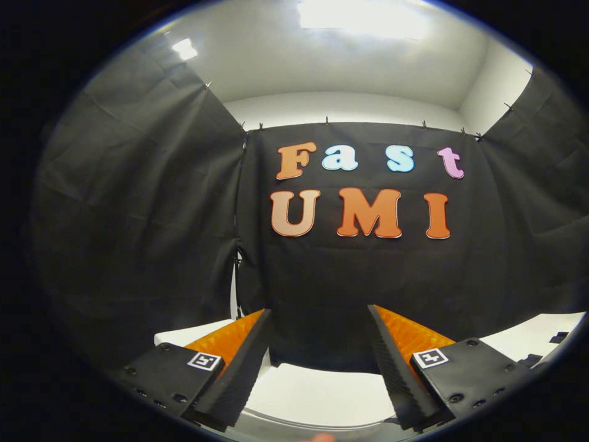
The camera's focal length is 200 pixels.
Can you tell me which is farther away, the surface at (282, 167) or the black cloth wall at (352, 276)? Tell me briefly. The surface at (282, 167), by depth.
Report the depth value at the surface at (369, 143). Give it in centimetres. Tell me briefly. About 127 cm.
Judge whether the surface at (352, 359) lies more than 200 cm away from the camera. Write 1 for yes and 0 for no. 0
